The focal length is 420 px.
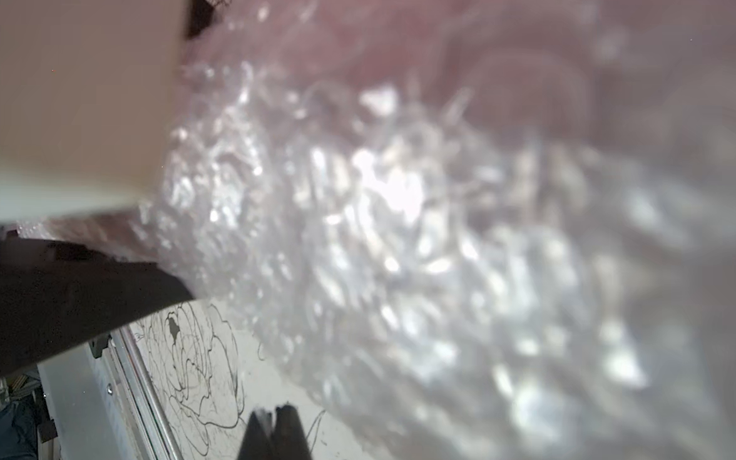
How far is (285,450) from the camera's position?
0.08m

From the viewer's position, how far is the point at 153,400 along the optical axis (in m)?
0.28

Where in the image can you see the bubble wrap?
(430,248)

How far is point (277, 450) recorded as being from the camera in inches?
3.16

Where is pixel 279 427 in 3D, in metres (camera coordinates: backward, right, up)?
(-0.087, -0.019, -0.037)

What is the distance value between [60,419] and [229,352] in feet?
2.14

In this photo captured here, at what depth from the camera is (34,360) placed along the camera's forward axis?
0.07 meters

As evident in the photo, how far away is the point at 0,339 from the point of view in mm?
68

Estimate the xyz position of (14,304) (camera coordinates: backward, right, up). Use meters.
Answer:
(-0.069, -0.068, -0.014)

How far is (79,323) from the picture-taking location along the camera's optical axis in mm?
81

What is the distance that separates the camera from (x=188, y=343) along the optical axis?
0.23m

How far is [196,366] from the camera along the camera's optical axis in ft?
0.74
